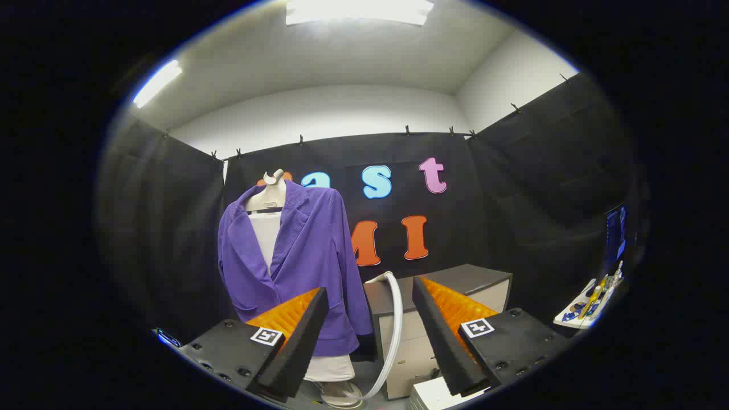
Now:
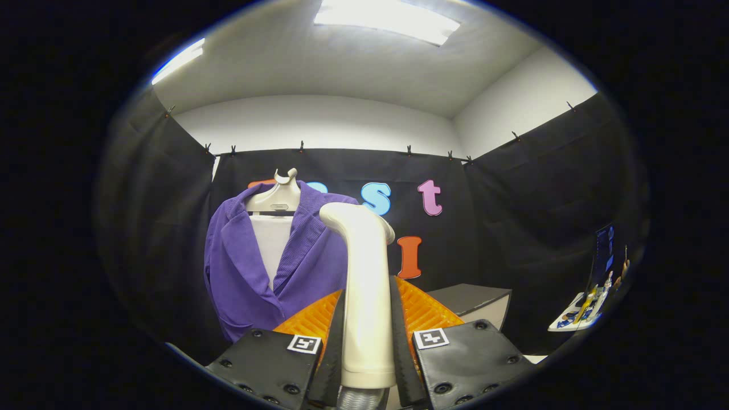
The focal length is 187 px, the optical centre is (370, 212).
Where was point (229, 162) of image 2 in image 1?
[236, 164]
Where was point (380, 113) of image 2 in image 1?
[379, 94]
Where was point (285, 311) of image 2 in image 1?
[279, 293]
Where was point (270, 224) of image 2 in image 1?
[265, 220]
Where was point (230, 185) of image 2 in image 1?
[242, 186]
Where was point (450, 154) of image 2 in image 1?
[451, 129]
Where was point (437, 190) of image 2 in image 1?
[440, 167]
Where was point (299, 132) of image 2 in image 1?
[299, 126]
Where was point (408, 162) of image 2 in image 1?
[407, 142]
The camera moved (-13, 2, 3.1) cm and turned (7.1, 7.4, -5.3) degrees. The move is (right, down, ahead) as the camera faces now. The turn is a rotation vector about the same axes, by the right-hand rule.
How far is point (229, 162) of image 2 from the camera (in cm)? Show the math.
Same point in image 1: (236, 164)
Lens distortion: too large to triangulate
Depth by eye ≈ 110.7 cm
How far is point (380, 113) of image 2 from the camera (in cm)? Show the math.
Same point in image 1: (379, 94)
Lens distortion: too large to triangulate
Depth by eye ≈ 206.4 cm
